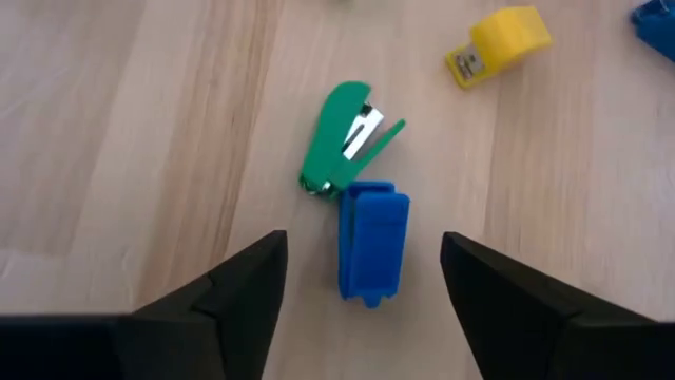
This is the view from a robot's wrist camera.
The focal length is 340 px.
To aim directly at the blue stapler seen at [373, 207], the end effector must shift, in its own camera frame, up.
